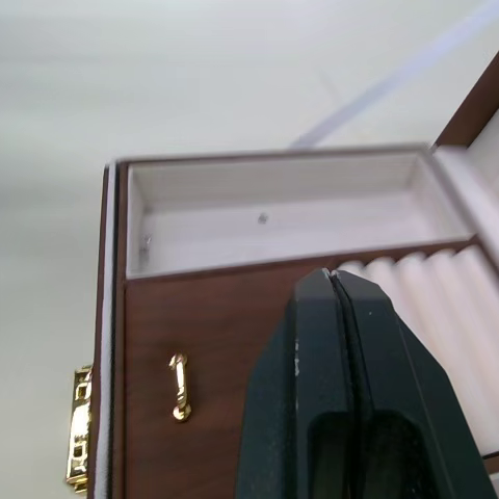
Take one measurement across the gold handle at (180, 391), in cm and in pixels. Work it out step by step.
True size ≈ 2.0 cm
Opposite edges: (178, 353), (182, 421)
Size in the image = √((182 − 178)² + (421 − 353)²) = 68 px
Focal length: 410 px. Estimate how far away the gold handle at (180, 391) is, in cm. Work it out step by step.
Distance from the camera = focal length × true size ÷ size in the image = 410 × 2.0 ÷ 68 = 12.1 cm
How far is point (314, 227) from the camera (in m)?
0.22
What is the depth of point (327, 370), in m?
0.06
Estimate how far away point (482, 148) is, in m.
0.21
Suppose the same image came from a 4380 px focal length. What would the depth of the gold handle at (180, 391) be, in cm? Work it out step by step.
Distance from the camera = focal length × true size ÷ size in the image = 4380 × 2.0 ÷ 68 = 128.8 cm
